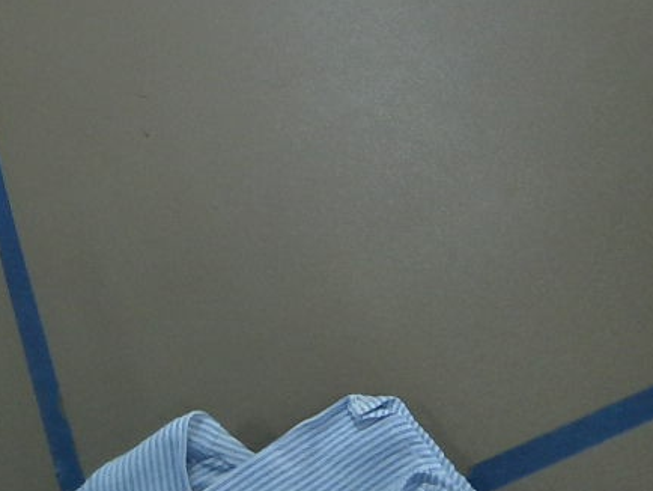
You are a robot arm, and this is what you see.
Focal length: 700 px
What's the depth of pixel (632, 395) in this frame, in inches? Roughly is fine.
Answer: 10 in or so.
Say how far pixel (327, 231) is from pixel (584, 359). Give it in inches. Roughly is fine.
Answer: Around 4 in, point to point.
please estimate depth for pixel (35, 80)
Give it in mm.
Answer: Roughly 326 mm from the viewpoint.
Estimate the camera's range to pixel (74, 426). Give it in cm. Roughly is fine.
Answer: It's roughly 27 cm from the lens.
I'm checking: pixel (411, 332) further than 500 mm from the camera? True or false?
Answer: false
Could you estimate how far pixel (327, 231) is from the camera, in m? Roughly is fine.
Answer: About 0.29 m from the camera.
